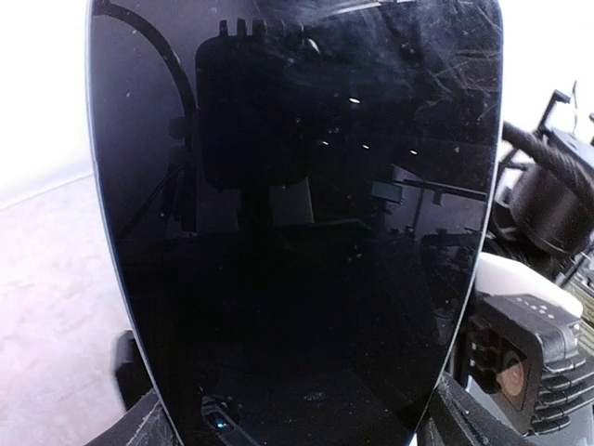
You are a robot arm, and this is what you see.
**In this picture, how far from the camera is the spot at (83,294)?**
15.7 inches

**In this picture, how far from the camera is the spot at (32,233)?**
17.4 inches

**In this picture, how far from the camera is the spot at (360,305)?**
2.4 inches

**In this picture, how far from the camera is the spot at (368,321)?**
2.5 inches

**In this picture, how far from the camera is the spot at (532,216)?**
6.1 inches

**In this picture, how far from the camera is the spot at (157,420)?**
2.5 inches

